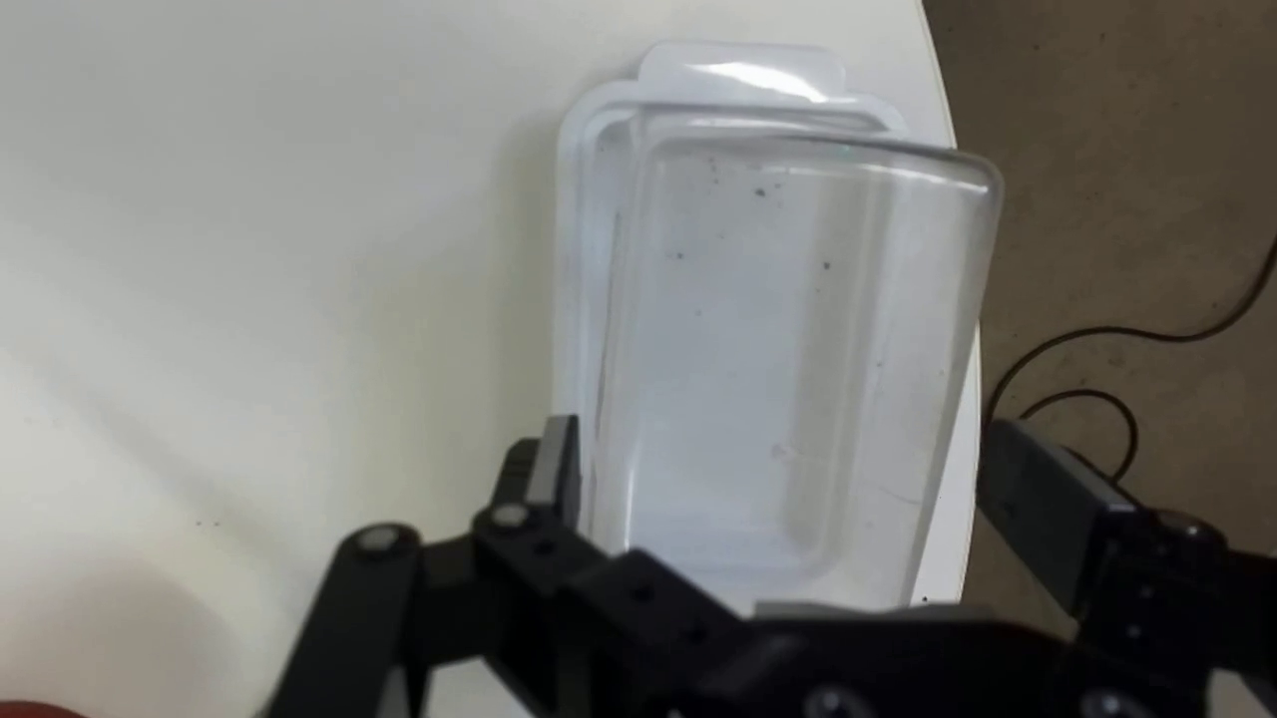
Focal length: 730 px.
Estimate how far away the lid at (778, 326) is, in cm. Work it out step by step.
Real size ≈ 13.2 cm
Edge pixels: (556, 318), (971, 334)
Size in pixels = √((971 - 556)² + (334 - 318)²) = 415 px
Depth = focal length · real size / size in pixels = 730 · 13.2 / 415 = 23.2 cm
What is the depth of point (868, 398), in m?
0.244
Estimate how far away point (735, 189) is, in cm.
22.3
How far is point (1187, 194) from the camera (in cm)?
99.8
